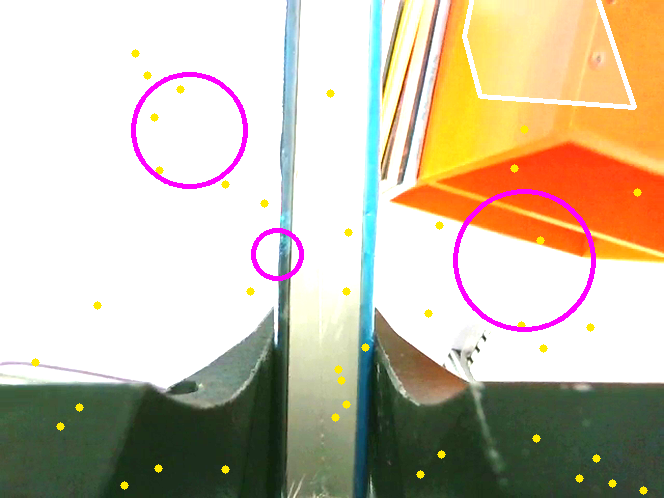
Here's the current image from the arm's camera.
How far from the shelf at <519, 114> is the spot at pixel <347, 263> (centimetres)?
20 cm.

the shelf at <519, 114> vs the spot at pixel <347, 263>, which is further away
The shelf at <519, 114>.

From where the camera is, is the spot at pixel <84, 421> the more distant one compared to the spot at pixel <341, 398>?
Nope.

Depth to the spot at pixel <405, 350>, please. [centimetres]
10 cm.

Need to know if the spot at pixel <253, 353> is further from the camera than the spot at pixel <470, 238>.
Nope.

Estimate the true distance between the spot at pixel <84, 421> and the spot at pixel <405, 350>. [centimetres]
7 cm.

